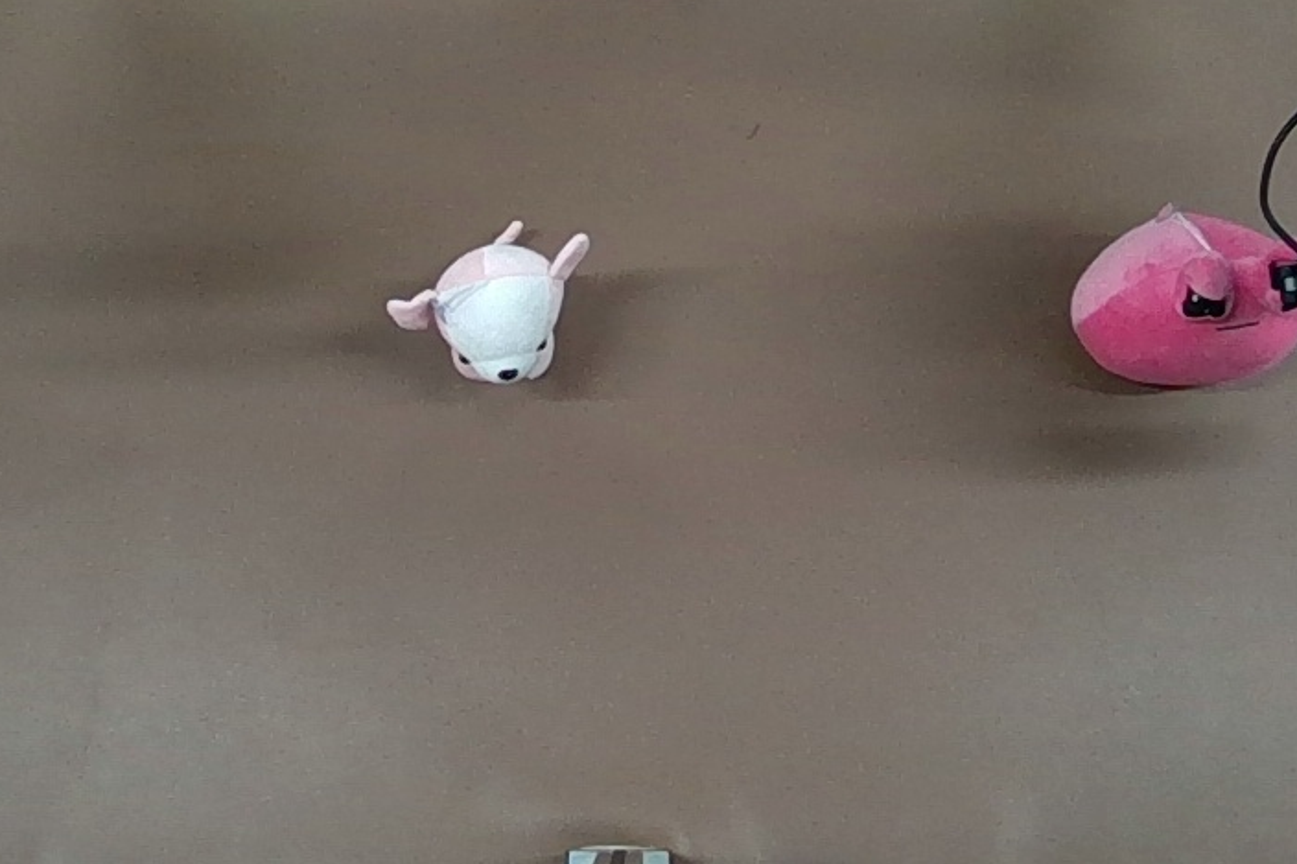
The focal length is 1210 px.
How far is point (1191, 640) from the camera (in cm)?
102.1
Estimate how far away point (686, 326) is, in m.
1.124
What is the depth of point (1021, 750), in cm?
99.0
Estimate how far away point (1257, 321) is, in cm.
96.6
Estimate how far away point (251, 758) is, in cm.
99.6
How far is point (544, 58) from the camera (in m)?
1.229
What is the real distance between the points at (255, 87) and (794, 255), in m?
0.563
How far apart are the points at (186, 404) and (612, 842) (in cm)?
53.1
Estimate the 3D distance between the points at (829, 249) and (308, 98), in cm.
53.8
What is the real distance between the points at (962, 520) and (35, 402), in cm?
84.1
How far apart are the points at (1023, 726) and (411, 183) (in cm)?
72.9
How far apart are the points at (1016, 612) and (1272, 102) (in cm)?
58.0
